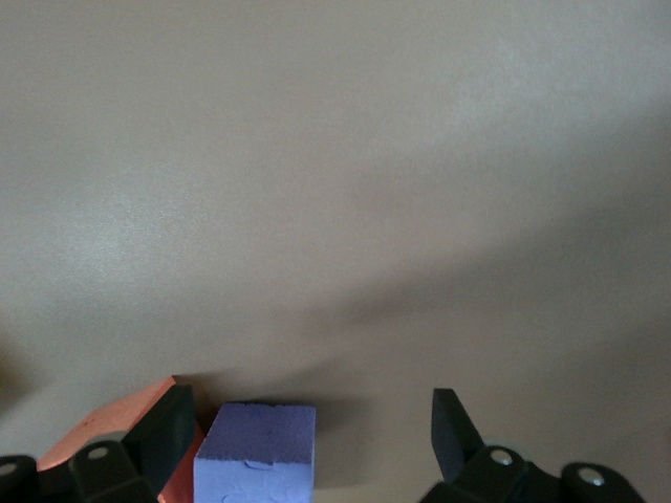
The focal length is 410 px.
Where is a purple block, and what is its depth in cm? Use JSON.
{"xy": [257, 452], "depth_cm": 20.6}
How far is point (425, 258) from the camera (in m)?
0.24
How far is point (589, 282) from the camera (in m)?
0.25
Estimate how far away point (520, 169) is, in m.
0.24
